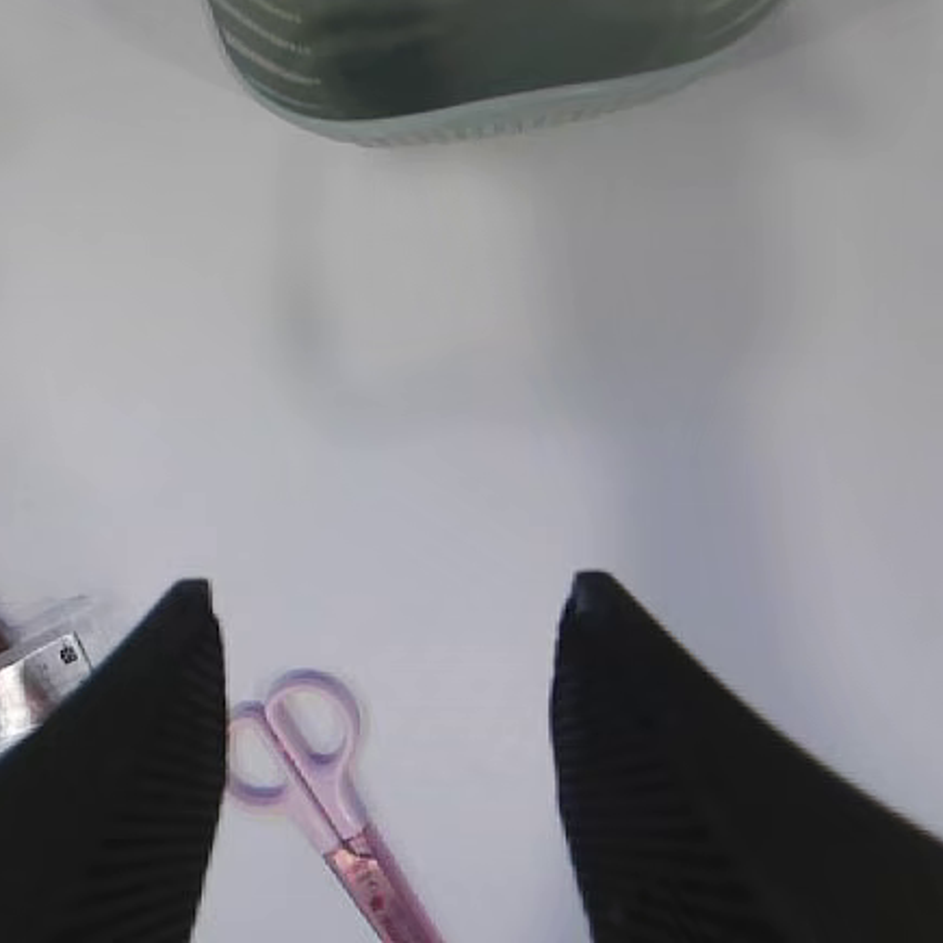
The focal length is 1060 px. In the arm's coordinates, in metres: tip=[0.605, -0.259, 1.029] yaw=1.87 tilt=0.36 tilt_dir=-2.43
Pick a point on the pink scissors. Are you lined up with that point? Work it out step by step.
Pink scissors: at (313, 779)
Going straight down, the gripper lands at: (474, 390)
Offset right in the picture ≈ -0.053 m
Offset up in the picture ≈ -0.130 m
Picture right, in the arm's axes = (cos(yaw), sin(yaw)) = (cos(1.87), sin(1.87)) = (-0.295, 0.956)
Picture up, in the arm's axes = (-sin(yaw), cos(yaw)) = (-0.956, -0.295)
Move = offset right × picture right + offset up × picture up = -0.053 × (-0.295, 0.956) + (-0.130) × (-0.956, -0.295) = (0.140, -0.012) m
Target = tip + move = (0.605, -0.259) + (0.140, -0.012) = (0.745, -0.271) m
Length of the move = √(0.140² + (-0.012)²) = 0.141 m
Lined up (within 0.02 m)? 0.141 ≥ 0.02, so no
